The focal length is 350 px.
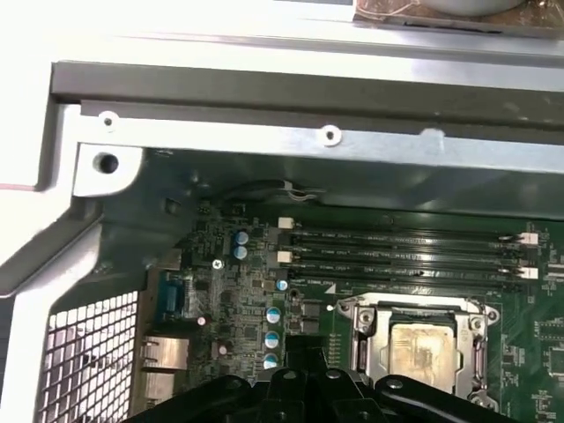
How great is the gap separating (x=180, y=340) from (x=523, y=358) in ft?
0.694

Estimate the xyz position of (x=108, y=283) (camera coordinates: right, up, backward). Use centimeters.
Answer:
(-7.4, -3.0, -15.1)

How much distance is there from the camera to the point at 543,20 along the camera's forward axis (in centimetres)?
25.5

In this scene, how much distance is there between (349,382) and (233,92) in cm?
9.0

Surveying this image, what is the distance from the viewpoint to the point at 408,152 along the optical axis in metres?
0.078

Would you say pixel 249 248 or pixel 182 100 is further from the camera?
pixel 249 248

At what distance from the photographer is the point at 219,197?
20.8 centimetres

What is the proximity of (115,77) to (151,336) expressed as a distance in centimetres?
15.3

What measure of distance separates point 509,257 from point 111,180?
229mm

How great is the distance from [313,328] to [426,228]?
9.5 cm

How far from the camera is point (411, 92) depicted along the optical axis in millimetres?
78

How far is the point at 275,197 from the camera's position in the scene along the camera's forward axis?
208 mm

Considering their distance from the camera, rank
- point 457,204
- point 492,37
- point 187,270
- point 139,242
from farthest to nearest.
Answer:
1. point 492,37
2. point 187,270
3. point 457,204
4. point 139,242

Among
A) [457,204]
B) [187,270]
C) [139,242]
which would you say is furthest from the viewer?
[187,270]

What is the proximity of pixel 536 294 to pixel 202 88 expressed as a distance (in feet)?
0.804

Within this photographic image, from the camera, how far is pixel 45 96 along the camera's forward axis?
78 millimetres

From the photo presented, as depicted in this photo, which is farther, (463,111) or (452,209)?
(452,209)

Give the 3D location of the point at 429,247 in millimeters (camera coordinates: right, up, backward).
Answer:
(96, -20, -223)

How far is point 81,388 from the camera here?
135 mm

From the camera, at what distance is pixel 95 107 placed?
0.079 metres

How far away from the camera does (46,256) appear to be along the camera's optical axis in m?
0.088

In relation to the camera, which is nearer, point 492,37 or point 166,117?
point 166,117

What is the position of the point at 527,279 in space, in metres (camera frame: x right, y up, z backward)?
(0.148, -0.039, -0.207)
